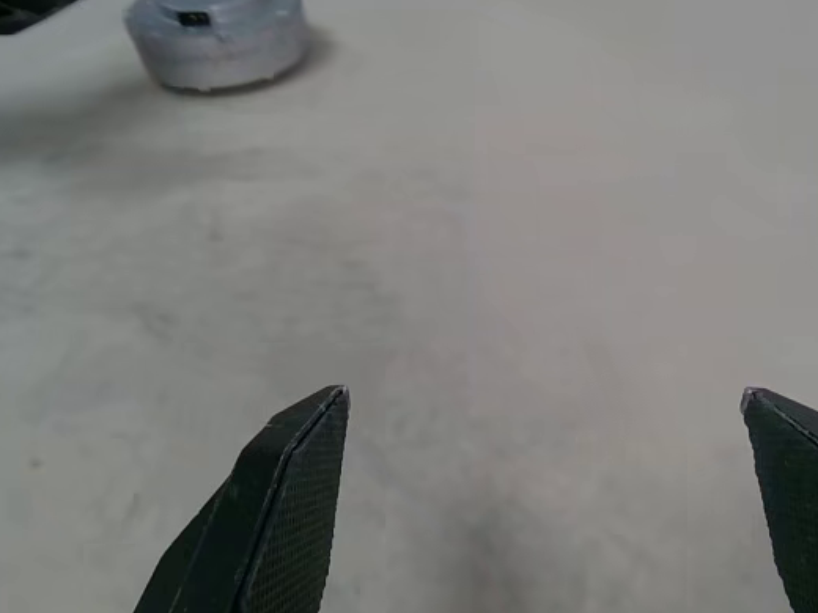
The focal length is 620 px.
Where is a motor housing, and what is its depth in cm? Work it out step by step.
Position in the image: (221, 27)
Opposite edges: (135, 46), (303, 11)
Apparent size = √((303 − 135)² + (46 − 11)²) = 172 px
True size ≈ 8.4 cm
Distance = focal length × true size / apparent size = 620 × 8.4 / 172 = 30.3 cm
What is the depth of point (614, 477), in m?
0.166
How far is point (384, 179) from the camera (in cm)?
27.2
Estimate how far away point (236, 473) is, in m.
0.076
